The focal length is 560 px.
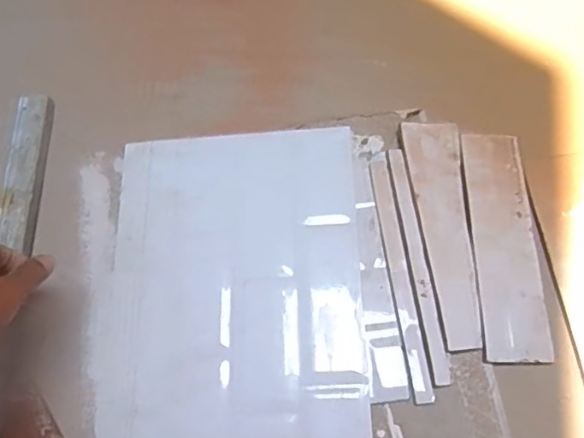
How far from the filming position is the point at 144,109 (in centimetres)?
66.2

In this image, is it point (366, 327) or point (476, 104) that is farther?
point (476, 104)

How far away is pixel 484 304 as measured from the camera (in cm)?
55.7

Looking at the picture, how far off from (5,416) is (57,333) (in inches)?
3.44

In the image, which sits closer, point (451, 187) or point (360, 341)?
point (360, 341)

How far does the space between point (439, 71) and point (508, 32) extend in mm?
89

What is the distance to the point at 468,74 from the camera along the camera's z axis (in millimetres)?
670

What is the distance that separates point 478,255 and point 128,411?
0.376m

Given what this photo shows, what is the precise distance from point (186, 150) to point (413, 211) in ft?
0.822

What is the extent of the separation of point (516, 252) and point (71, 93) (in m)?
0.536

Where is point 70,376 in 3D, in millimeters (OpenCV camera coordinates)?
(-218, 155, 553)

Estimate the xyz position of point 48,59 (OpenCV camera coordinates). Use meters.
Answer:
(-0.298, -0.195, 0.687)

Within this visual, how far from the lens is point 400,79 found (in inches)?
26.92

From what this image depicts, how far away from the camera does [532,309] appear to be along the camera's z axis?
1.810ft

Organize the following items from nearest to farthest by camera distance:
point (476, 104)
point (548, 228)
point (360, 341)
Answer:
point (360, 341) → point (548, 228) → point (476, 104)

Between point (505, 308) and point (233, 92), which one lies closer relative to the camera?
point (505, 308)

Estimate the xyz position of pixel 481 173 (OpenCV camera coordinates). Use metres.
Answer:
(0.205, -0.049, 0.605)

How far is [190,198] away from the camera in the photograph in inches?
23.20

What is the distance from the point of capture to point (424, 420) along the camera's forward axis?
51.3cm

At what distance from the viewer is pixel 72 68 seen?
682mm

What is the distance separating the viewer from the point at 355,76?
68.6 cm

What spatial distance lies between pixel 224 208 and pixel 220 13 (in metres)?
0.277

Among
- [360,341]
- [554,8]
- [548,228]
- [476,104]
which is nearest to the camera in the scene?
[360,341]
